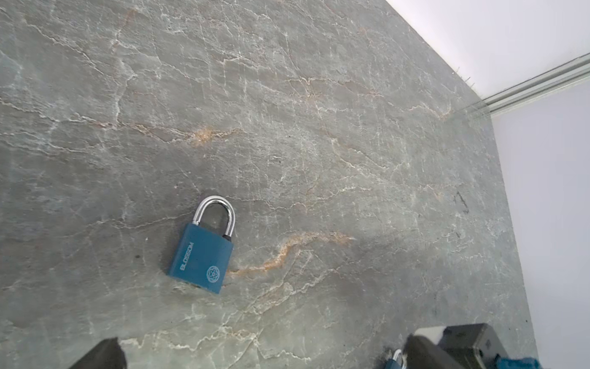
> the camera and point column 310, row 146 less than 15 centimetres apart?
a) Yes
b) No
b
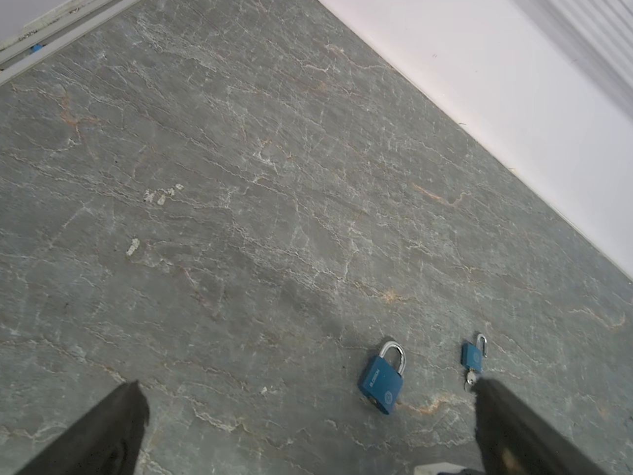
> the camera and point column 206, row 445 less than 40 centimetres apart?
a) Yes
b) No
a
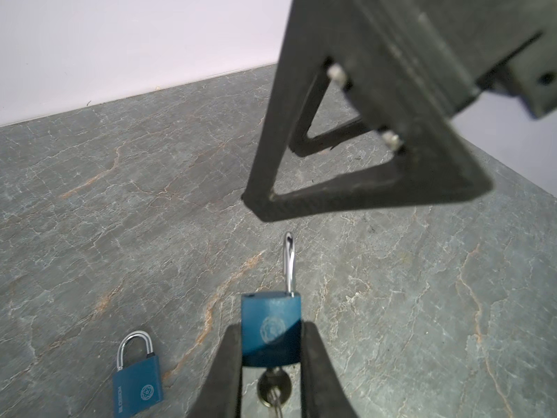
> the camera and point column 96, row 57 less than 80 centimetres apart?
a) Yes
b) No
a
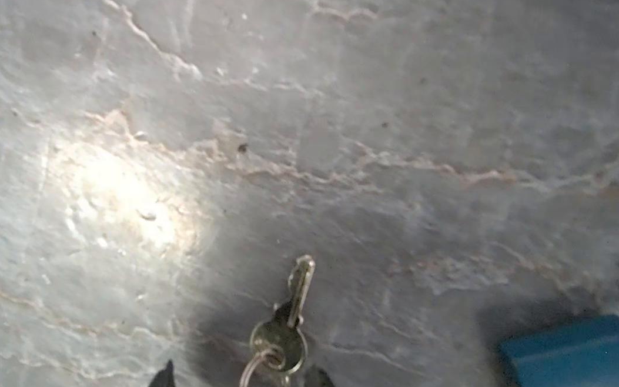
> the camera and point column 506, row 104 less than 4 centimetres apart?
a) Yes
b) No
b
